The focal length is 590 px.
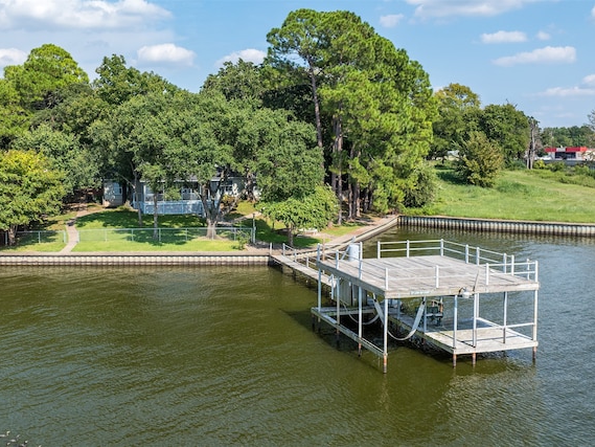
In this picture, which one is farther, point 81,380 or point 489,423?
point 81,380

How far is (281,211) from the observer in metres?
45.0

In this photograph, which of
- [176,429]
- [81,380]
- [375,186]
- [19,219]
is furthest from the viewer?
[375,186]

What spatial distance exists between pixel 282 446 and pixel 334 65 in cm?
4511

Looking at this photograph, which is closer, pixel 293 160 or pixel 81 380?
pixel 81 380

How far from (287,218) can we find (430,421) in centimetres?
2666

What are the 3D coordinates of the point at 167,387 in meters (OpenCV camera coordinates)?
(-5.02, 6.36, 22.82)

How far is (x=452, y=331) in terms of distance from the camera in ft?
87.3

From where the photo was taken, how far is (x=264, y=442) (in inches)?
738

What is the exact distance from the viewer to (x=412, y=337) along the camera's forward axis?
90.6 ft

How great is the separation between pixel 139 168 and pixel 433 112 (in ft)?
130

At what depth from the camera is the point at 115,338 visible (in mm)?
28680

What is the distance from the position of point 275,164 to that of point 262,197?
2.74m

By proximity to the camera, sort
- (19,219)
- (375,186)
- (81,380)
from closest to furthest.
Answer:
(81,380) < (19,219) < (375,186)

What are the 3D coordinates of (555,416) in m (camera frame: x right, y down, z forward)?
(8.91, 6.63, 20.30)

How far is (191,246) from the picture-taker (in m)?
47.7

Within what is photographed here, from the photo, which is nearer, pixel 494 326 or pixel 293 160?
pixel 494 326

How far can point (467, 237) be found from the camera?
200 feet

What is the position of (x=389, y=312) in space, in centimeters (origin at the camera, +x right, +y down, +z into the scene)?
(456, 441, 2921)

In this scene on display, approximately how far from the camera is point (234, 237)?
50036 millimetres

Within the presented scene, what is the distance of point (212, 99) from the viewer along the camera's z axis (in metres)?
48.7

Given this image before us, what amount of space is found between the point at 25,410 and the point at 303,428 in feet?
32.9

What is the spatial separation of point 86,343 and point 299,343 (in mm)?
10109
